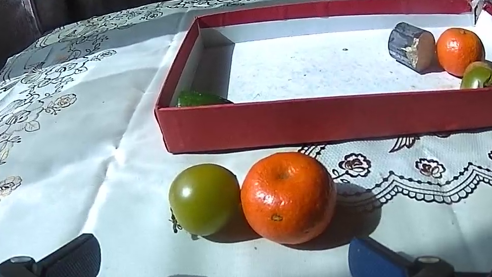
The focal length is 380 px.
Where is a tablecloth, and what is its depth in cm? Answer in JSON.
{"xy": [44, 149], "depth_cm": 27.8}
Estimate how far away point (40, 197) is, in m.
0.230
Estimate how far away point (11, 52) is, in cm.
65.6
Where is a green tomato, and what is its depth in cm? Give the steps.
Location: (204, 198)
Edge pixels: (204, 163), (204, 236)
Size in the image = 236 − 163 = 73 px
Actual size ≈ 3.5 cm
Distance from the camera = focal length × actual size / size in the image = 380 × 3.5 / 73 = 18.2 cm
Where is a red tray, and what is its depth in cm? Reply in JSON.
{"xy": [367, 124], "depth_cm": 21.4}
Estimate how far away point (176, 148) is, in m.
0.238
